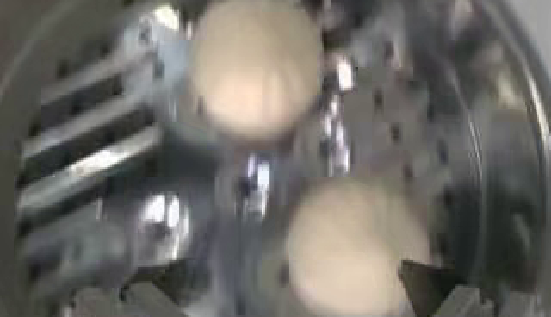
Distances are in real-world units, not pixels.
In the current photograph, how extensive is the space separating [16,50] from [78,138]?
0.182 feet

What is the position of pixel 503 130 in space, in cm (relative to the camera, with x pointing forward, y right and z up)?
(28.9, 11.5, 1.4)

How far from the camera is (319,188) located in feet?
1.026

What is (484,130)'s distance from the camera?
0.301 meters

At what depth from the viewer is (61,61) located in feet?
1.005

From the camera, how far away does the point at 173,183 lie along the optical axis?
0.313 meters

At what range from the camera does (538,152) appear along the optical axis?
272 millimetres

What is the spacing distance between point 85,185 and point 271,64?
0.392ft

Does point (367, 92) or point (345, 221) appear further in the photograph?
point (367, 92)

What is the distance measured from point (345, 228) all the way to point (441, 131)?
0.293 ft

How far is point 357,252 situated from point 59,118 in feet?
0.572

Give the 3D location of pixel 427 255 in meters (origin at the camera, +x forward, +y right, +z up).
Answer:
(0.288, 0.076, -0.049)

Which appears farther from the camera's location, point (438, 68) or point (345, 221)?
point (438, 68)

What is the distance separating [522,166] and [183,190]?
0.175 meters

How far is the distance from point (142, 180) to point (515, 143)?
19.4 centimetres

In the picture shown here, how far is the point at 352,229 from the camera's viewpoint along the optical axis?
28.5 centimetres

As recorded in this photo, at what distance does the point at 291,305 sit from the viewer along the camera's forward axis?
1.027 feet

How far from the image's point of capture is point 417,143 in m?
0.328

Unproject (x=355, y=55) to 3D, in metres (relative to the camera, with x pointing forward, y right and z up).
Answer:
(0.328, 0.046, 0.059)

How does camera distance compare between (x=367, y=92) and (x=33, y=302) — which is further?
(x=367, y=92)

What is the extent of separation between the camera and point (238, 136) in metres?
0.317
